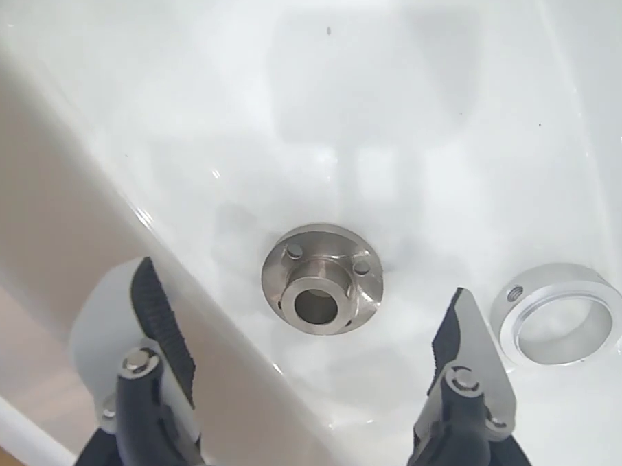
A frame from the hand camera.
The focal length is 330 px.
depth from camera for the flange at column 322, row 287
about 0.130 metres
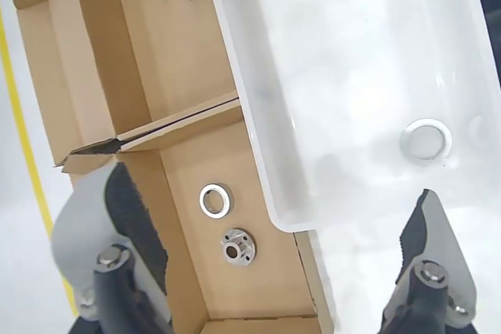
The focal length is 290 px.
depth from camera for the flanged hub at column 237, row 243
about 0.400 metres
